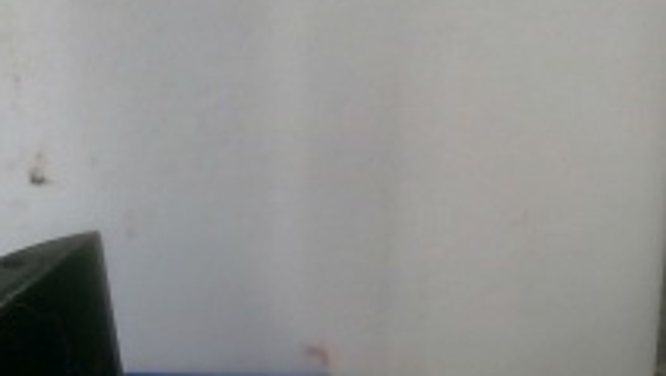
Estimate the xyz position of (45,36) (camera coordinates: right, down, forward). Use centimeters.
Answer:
(-11.1, -5.9, 28.0)

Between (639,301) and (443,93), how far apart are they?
4.73 inches

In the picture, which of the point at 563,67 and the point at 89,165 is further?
the point at 89,165

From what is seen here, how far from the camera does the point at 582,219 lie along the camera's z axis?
27.3cm

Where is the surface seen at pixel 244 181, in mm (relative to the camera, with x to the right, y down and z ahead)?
(-35, -2, 283)

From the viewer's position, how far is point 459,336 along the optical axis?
0.29 meters

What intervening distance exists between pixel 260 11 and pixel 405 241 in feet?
0.35

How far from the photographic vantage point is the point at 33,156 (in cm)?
28.8

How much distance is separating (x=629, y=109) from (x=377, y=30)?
10.4cm

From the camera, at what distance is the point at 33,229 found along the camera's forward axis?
293mm

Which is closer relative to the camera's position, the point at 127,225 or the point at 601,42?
the point at 601,42

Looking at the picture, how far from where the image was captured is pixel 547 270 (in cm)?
27.8

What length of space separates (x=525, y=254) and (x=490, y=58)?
0.264 feet

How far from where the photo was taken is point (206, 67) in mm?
276

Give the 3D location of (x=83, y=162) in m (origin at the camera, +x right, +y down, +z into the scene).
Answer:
(-0.101, -0.010, 0.287)

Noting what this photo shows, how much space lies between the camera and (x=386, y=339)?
289 mm

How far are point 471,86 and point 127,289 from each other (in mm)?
165

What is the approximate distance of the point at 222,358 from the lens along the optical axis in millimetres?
296

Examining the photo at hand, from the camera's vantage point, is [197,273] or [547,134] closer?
[547,134]

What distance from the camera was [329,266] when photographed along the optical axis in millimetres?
286

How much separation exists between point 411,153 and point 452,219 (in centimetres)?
3.2
